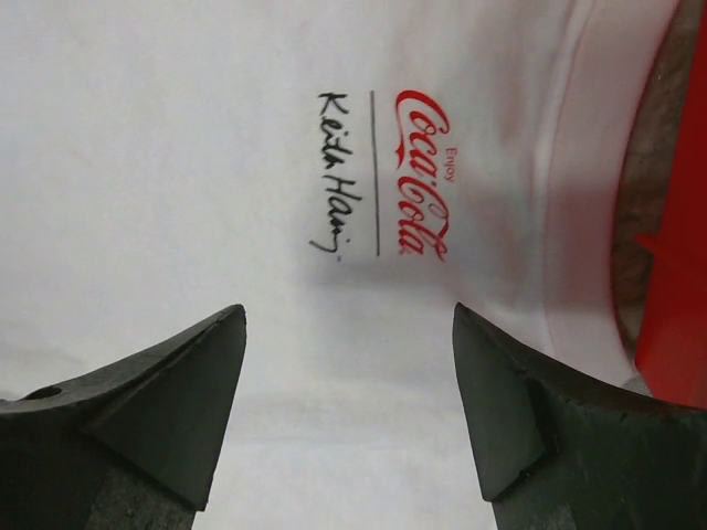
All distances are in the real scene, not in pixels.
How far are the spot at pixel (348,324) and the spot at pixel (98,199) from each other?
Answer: approximately 12.1 centimetres
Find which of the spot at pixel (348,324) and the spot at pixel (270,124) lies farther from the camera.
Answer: the spot at pixel (348,324)
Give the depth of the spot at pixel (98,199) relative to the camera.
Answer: approximately 18.6 centimetres
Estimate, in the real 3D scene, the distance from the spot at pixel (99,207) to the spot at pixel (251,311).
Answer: approximately 8.0 centimetres
